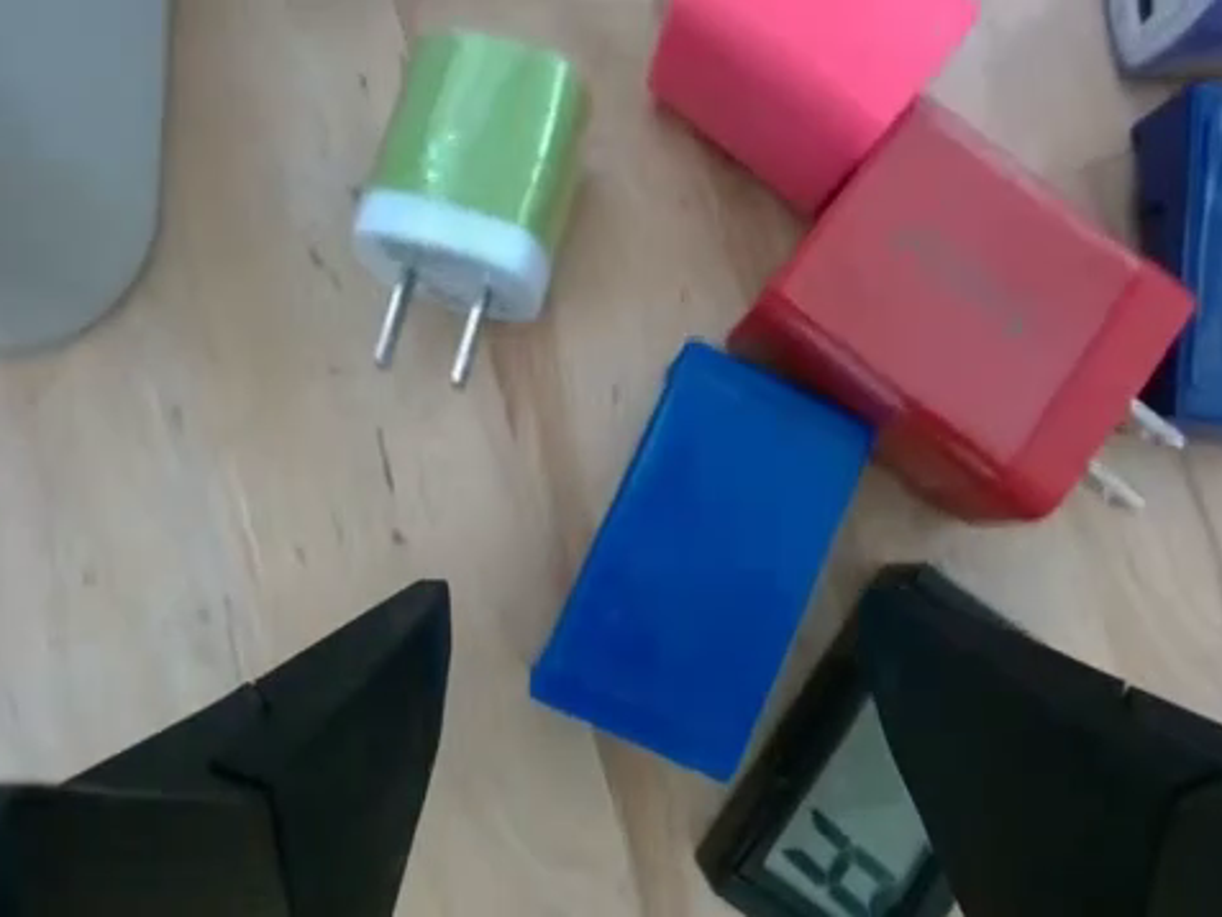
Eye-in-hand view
Against the blue block near (698, 559), is the red plug block near (969, 300) positioned right or left in this shot?

Right.

Which horizontal direction should the display be moved so that it is in the centre of the image, not off to one side?

Left.

in this photo, which way does the red plug block near (969, 300) have to slide to end up at the green plug: right or left?

Left.

